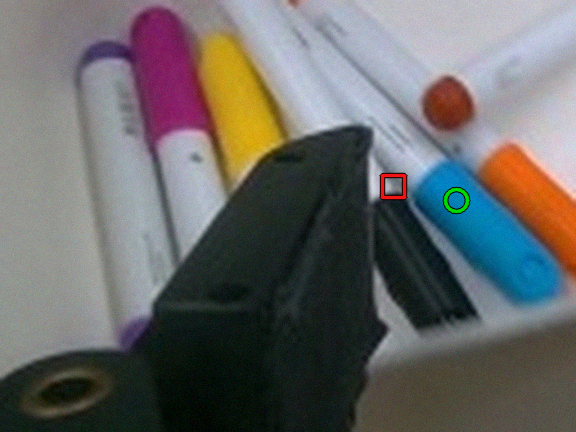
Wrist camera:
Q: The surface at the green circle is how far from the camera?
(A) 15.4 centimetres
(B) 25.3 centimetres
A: (B) 25.3 centimetres
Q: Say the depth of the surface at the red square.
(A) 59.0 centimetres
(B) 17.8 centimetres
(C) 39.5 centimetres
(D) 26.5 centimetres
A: (D) 26.5 centimetres
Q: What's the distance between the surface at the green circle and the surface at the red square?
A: 2.0 centimetres.
